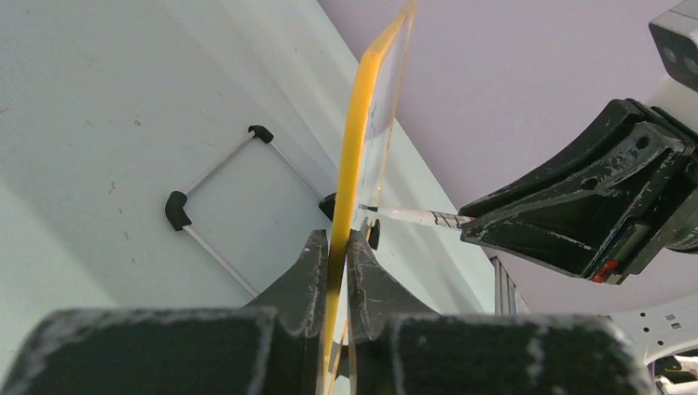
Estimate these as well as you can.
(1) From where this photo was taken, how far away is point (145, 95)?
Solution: It's roughly 28.3 cm from the lens.
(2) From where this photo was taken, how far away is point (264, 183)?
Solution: It's roughly 34.4 cm from the lens.
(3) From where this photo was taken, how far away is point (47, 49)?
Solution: It's roughly 23.7 cm from the lens.
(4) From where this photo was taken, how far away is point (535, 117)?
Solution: It's roughly 74.2 cm from the lens.
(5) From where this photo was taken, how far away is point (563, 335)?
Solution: It's roughly 3.3 cm from the lens.
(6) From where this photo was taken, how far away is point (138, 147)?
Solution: It's roughly 25.7 cm from the lens.
